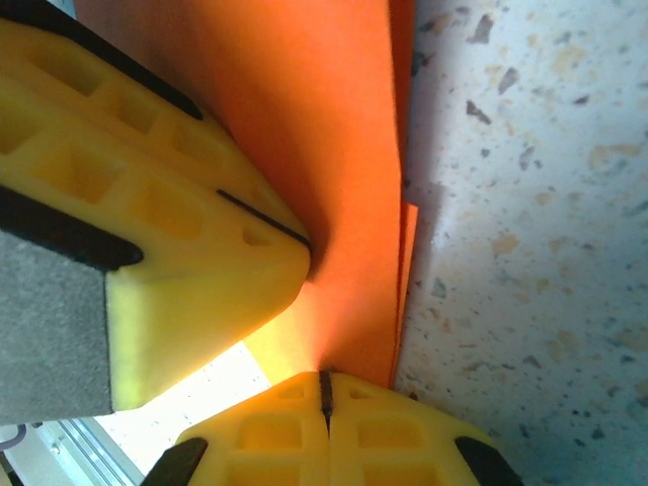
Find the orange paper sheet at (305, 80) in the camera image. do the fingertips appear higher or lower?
lower

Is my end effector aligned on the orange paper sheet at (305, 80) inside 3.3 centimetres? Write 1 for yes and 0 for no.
0

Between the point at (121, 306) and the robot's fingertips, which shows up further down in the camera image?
the robot's fingertips

